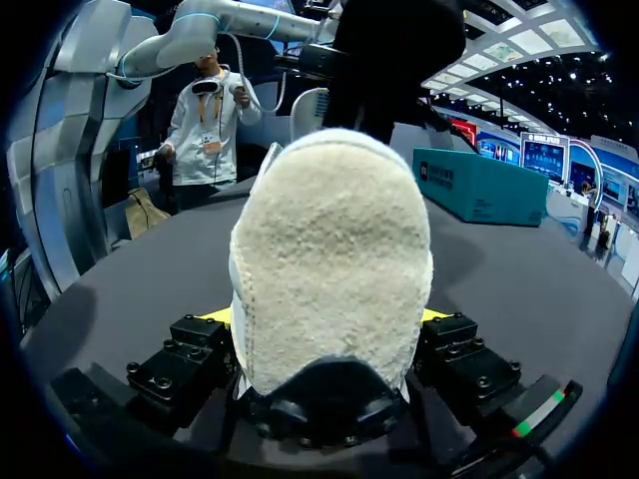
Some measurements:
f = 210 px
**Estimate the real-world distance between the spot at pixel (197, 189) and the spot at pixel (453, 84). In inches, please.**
292.1 inches.

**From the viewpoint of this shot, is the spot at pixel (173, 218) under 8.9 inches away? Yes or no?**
No.

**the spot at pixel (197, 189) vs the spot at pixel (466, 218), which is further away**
The spot at pixel (197, 189).

